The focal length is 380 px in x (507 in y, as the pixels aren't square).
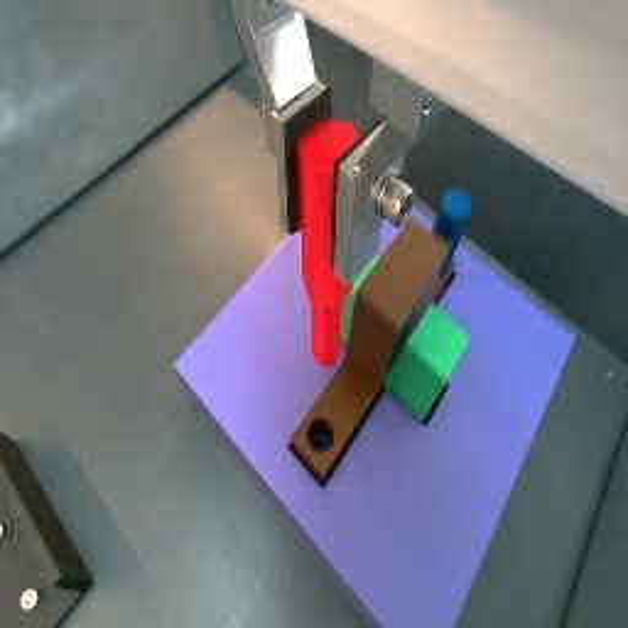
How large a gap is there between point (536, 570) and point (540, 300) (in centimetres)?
19.4

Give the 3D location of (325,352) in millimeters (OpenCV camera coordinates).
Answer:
(9, 15, 197)

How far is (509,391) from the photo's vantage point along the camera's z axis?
11.46 inches

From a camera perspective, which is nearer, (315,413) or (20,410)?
(315,413)

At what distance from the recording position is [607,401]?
0.348 metres

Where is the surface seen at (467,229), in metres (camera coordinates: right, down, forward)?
(0.172, -0.068, 0.409)

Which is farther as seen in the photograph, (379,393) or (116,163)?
(116,163)

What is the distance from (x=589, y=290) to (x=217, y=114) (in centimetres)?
43.7

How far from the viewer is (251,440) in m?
0.271

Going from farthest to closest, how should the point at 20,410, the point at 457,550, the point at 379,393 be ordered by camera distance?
the point at 20,410
the point at 379,393
the point at 457,550

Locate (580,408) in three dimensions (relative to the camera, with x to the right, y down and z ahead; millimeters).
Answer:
(249, 65, 345)

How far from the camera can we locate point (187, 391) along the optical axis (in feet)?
1.018

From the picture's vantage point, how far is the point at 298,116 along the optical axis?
0.135 m

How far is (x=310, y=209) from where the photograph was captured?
0.143m

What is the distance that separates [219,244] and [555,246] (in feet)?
1.075

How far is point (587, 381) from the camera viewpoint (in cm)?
35.6

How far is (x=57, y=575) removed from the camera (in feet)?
0.786

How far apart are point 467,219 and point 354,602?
21.7 cm

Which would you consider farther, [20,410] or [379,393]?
[20,410]

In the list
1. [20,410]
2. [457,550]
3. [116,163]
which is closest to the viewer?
[457,550]

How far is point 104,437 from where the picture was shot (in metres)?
0.323

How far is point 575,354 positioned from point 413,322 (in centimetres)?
22.6

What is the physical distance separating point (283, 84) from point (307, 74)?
0.036 ft
